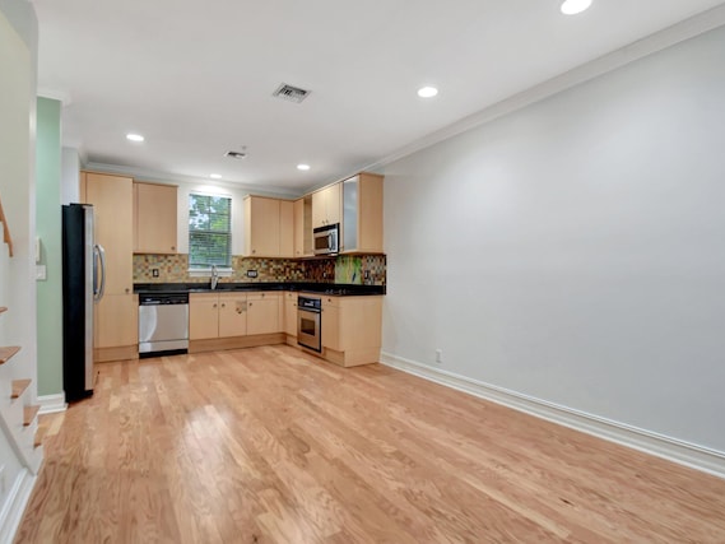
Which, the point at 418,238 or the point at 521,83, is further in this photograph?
the point at 418,238

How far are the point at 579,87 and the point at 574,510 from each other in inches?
111

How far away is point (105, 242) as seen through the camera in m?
4.68

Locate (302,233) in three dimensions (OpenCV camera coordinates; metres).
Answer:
(-0.99, -0.63, 6.19)

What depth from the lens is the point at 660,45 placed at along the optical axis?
239 centimetres

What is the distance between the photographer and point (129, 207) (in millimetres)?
4849

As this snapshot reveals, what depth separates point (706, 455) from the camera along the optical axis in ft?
7.16

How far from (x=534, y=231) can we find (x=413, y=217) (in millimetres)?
1563

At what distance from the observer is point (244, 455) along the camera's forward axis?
2.35 m

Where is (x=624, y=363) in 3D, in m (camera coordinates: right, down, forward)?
(1.79, 0.63, 2.54)

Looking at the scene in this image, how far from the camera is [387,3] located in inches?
85.1

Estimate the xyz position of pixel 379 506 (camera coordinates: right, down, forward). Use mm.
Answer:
(82, 1156, 1839)

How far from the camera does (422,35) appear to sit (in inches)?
96.4

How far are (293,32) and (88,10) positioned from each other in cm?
120

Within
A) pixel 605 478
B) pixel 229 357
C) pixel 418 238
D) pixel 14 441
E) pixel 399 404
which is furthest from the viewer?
pixel 229 357

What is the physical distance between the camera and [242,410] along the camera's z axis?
3105 millimetres

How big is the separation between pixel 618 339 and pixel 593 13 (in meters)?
2.08

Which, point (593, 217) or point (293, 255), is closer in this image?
point (593, 217)

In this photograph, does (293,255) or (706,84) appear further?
(293,255)

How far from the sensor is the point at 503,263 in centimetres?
336

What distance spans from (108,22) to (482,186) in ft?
10.1

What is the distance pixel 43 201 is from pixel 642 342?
4.62m

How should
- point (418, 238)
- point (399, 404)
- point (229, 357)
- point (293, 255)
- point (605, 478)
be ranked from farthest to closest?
point (293, 255) → point (229, 357) → point (418, 238) → point (399, 404) → point (605, 478)
